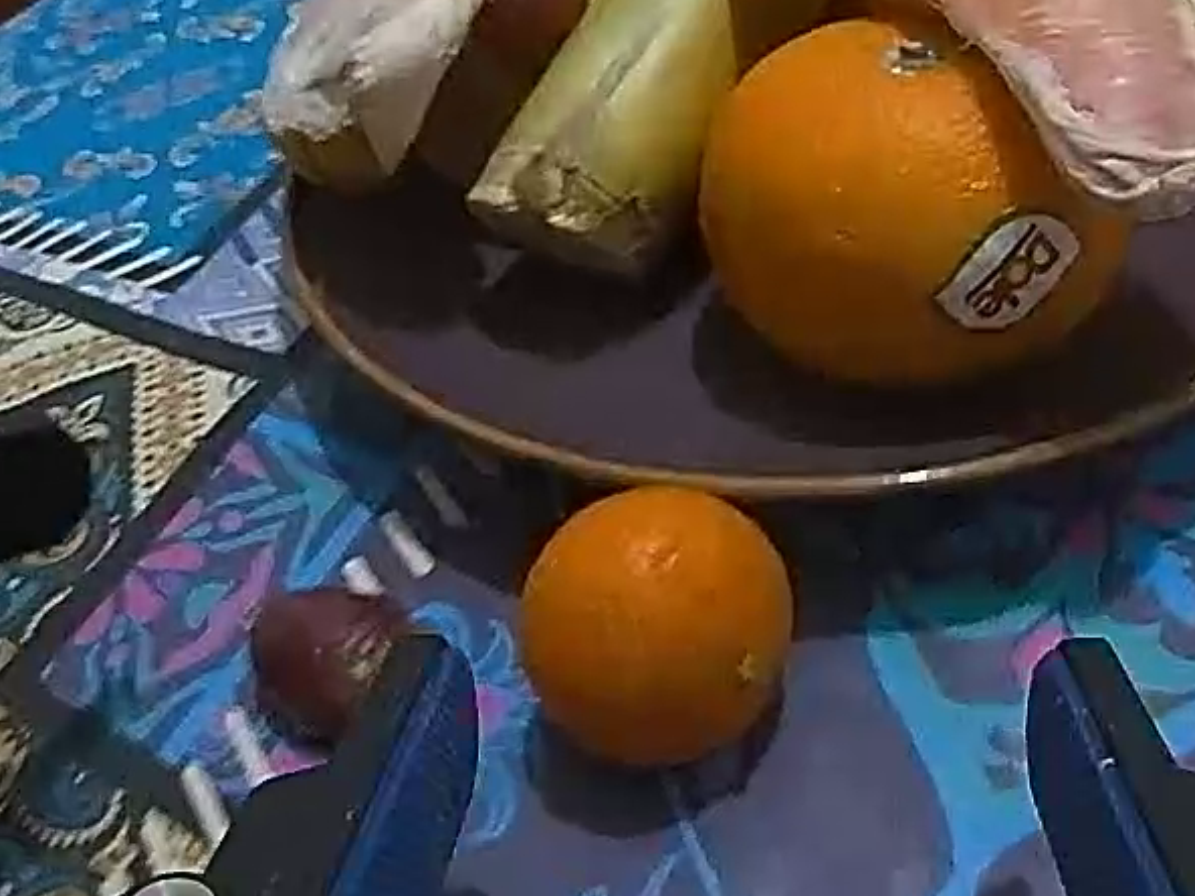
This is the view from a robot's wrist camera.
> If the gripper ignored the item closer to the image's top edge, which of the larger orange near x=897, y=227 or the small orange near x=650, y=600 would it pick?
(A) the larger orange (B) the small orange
B
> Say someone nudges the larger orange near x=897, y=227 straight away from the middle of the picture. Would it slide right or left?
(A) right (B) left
A
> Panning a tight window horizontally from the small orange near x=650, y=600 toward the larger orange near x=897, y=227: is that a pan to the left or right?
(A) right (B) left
A
